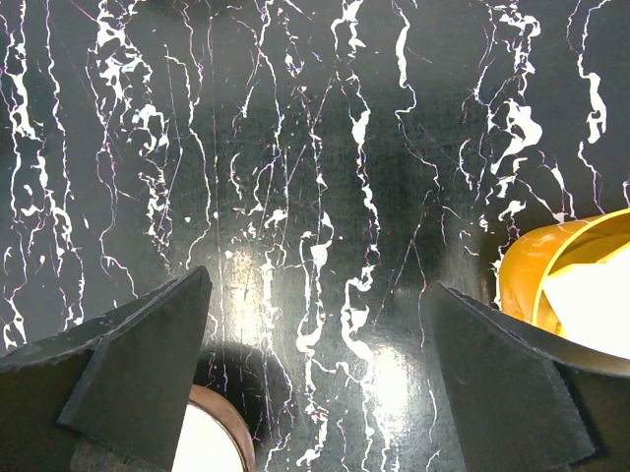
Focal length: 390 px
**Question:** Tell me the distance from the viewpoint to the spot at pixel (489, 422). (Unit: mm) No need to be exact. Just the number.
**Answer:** 98

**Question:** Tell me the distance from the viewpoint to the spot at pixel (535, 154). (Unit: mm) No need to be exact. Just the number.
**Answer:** 296

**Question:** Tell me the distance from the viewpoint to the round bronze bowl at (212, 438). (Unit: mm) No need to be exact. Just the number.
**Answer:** 279

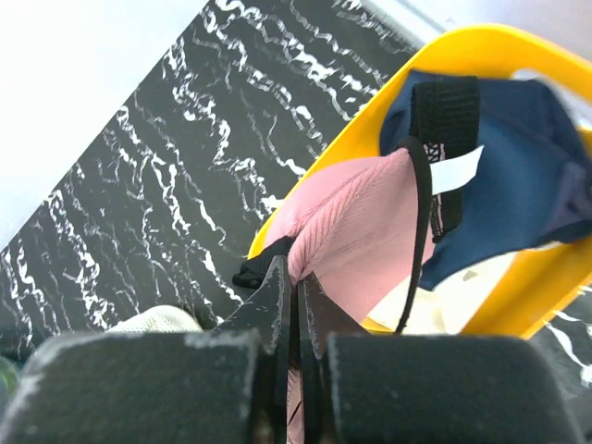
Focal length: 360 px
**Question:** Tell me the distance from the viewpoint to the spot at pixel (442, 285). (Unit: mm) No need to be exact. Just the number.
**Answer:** 306

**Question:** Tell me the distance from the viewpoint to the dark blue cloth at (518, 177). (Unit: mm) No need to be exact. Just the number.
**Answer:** 268

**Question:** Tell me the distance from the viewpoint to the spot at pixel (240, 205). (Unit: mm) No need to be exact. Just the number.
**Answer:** 499

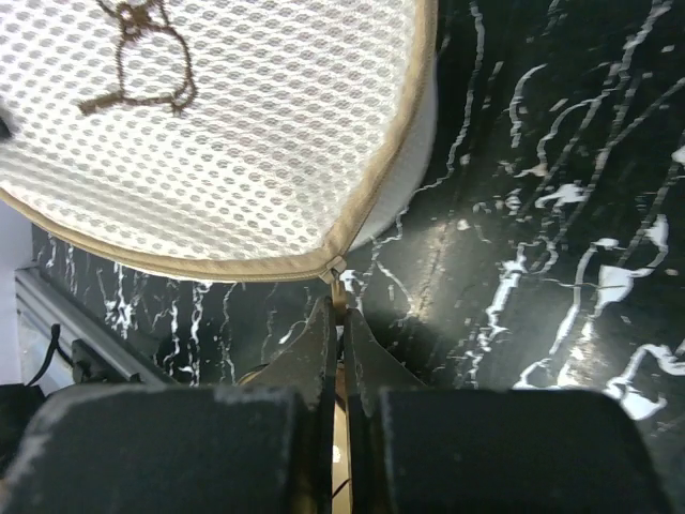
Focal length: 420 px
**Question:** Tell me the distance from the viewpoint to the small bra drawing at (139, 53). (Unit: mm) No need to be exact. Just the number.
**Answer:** 125

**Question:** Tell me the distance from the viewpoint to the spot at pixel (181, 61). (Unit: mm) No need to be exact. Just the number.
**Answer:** 126

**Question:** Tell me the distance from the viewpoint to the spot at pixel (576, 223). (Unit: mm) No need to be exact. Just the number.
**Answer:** 206

